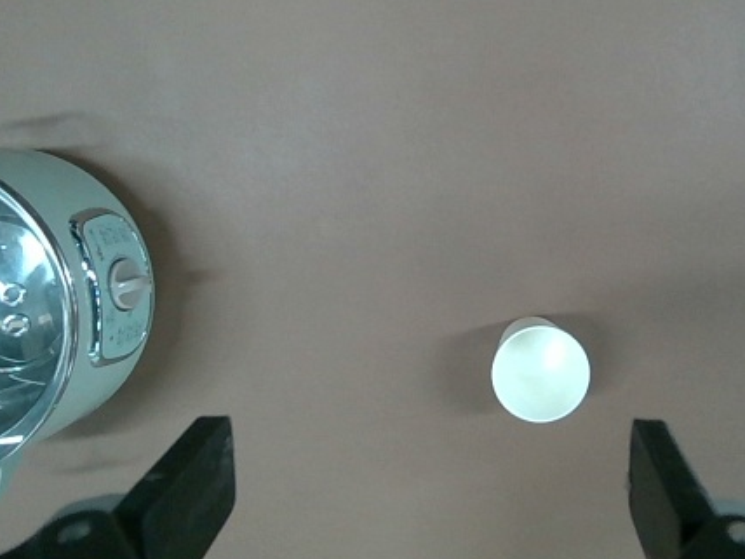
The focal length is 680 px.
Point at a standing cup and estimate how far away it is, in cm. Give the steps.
Pixel: (542, 371)
Edges: (496, 350), (585, 395)
Apparent size = √((585 - 496)² + (395 - 350)²) = 100 px
Real size ≈ 7.7 cm
Distance = focal length × real size / apparent size = 680 × 7.7 / 100 = 52.4 cm
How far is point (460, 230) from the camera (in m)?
0.609
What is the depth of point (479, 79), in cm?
60.3
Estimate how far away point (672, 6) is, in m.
0.600
